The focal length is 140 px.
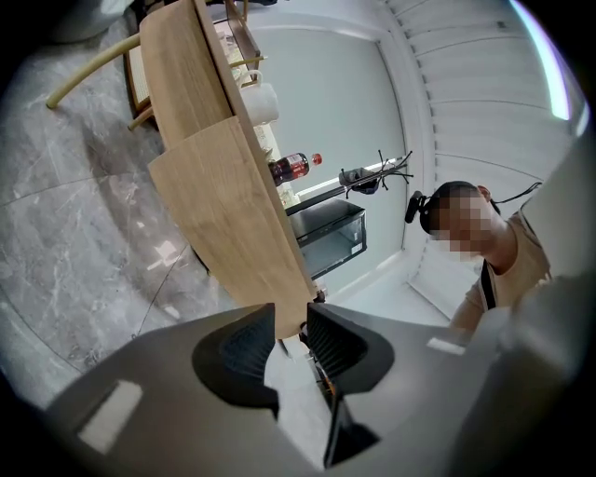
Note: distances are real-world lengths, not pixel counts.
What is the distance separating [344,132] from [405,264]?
2.73m

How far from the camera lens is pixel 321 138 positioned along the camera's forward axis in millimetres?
1187

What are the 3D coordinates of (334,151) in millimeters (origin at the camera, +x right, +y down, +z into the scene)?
(408, -883, 1279)

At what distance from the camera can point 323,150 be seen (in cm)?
124.4

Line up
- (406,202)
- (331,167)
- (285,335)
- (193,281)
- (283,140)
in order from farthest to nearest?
(406,202)
(331,167)
(283,140)
(193,281)
(285,335)

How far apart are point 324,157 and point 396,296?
346.1cm

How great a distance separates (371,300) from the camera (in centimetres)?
251.2

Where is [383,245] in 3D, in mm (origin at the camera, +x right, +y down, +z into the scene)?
(1536, 136, 2213)

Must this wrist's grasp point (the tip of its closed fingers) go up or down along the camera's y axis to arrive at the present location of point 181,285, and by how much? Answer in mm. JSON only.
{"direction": "down", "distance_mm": 137}

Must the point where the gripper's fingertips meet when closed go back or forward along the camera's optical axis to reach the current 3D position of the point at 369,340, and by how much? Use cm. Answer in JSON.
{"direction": "back", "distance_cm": 5.7}

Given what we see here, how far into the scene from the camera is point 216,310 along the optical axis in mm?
617

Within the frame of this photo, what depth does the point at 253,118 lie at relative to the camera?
24.9 cm

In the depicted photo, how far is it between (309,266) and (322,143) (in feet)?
3.81

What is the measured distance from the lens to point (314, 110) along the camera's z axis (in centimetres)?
104.7

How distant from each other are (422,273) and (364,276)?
1.76 meters

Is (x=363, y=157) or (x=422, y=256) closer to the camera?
(x=363, y=157)

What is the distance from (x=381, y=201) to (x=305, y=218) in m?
1.38

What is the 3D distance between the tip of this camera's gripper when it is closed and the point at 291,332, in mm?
241

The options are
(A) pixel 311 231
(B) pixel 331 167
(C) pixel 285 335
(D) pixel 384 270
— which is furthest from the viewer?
(D) pixel 384 270

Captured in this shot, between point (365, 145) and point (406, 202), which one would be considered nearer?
point (365, 145)

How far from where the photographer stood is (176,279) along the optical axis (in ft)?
1.45

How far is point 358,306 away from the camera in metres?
2.38

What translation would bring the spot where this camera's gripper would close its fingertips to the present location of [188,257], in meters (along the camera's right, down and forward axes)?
(-0.523, 0.044, 0.477)

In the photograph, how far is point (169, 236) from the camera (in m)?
0.50

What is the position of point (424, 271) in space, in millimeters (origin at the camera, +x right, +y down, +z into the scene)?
(2996, 788, 2541)

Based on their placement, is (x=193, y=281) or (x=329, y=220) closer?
(x=193, y=281)

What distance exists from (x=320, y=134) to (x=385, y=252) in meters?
2.24
